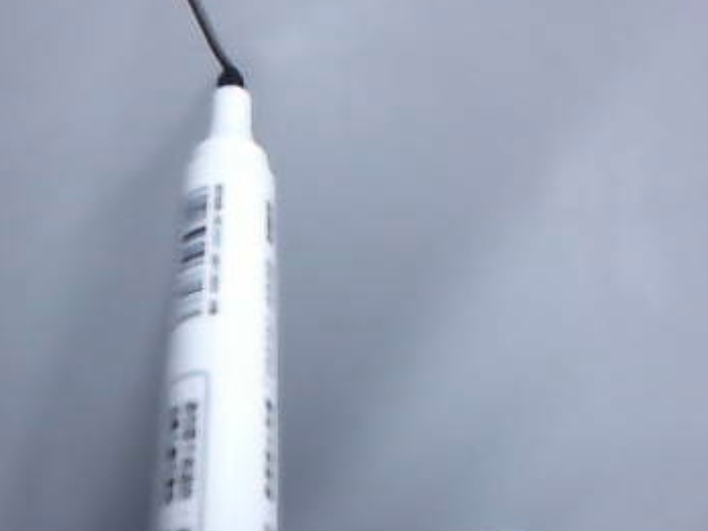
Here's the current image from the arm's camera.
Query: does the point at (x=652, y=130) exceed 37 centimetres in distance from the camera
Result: Nope.
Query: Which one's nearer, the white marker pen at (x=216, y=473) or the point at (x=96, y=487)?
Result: white marker pen at (x=216, y=473)
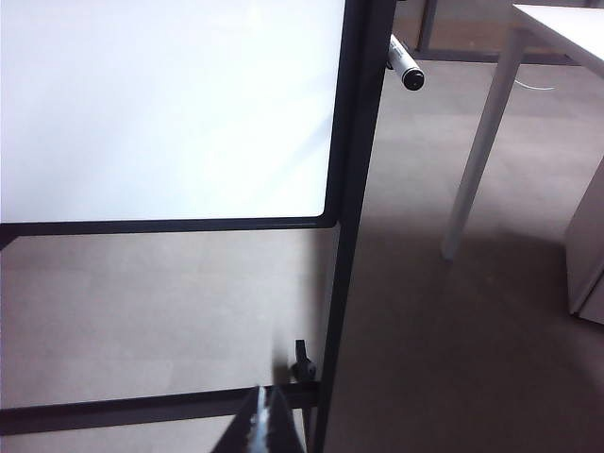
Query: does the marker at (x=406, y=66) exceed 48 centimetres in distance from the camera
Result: Nope.
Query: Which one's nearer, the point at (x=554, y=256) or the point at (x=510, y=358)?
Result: point at (x=510, y=358)
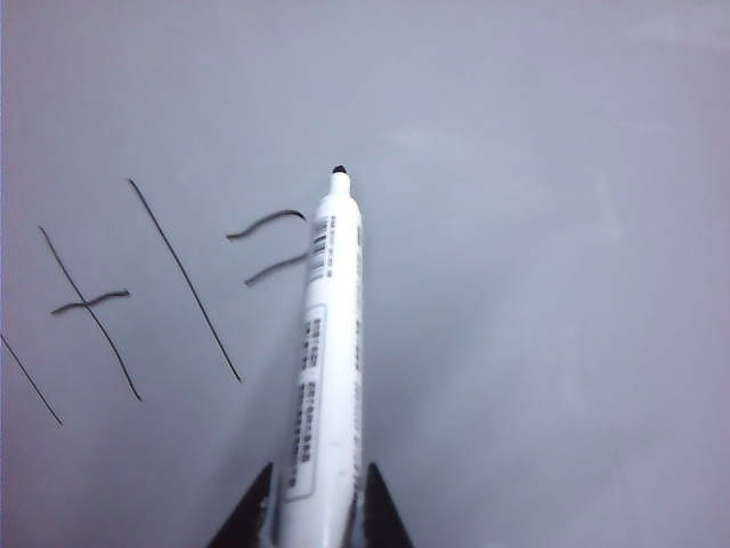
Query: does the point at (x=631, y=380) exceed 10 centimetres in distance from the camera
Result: Yep.
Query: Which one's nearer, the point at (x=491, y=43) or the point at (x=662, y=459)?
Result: point at (x=491, y=43)
